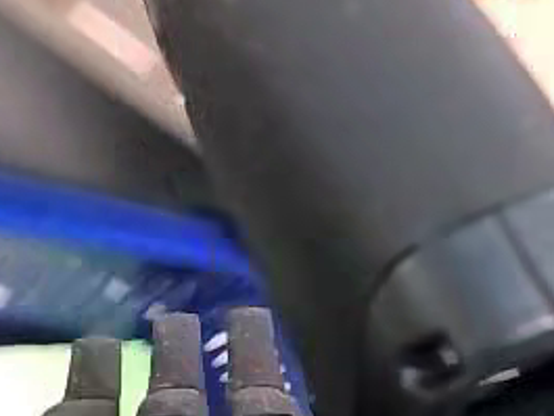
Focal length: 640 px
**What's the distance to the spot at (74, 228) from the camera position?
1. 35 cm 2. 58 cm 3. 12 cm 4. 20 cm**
1

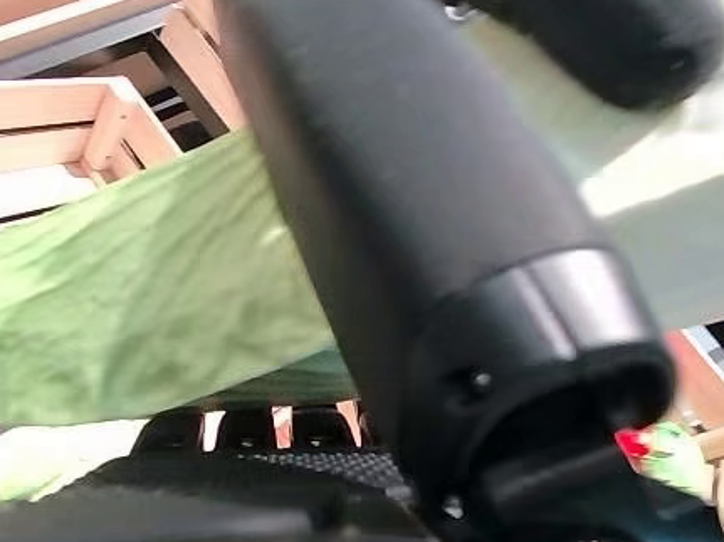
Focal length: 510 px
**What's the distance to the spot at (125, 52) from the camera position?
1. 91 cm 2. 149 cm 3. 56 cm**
3

